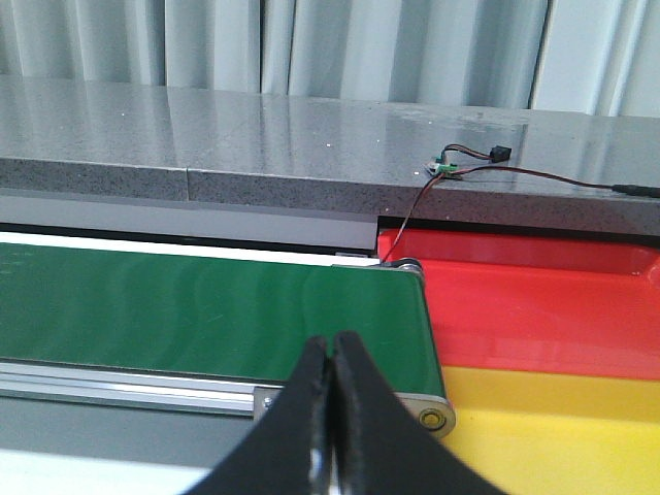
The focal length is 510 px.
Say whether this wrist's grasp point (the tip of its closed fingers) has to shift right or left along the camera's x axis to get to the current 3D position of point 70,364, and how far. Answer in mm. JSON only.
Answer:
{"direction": "left", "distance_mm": 153}

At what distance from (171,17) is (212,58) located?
115 mm

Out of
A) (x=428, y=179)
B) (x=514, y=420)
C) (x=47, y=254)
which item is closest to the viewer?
(x=514, y=420)

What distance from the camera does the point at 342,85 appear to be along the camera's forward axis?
116.0cm

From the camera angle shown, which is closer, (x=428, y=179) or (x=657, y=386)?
(x=657, y=386)

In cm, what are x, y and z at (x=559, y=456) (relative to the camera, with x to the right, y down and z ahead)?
(15.5, 14.7, 34.2)

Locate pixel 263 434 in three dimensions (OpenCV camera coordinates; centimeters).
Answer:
(-0.9, 2.9, 7.5)

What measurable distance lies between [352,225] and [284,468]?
0.547 meters

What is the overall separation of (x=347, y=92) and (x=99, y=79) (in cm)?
56.9

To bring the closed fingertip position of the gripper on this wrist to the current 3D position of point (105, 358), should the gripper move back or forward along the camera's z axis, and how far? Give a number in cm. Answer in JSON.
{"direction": "forward", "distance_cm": 19.0}

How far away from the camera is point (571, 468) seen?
33.2 cm

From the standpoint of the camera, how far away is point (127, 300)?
0.367 meters

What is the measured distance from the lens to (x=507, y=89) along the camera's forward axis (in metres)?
1.116

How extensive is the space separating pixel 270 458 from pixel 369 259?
0.540 m

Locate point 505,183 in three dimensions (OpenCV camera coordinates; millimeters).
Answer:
(208, -61, 592)

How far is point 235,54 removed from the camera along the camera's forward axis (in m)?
1.113

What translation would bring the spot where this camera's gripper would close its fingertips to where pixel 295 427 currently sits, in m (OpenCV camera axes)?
(-0.008, -0.003, -0.040)

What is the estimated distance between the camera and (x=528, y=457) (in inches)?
13.39

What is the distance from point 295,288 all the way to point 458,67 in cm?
86.8

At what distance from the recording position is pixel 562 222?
1.863 ft

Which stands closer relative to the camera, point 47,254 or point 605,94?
point 47,254

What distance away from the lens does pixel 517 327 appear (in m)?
0.481

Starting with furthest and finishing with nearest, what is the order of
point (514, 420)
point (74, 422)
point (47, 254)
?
point (47, 254) → point (514, 420) → point (74, 422)

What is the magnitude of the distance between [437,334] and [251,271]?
181 millimetres

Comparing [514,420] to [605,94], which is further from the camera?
[605,94]

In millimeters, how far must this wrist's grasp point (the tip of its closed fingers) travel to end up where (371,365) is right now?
22

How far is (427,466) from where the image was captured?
65mm
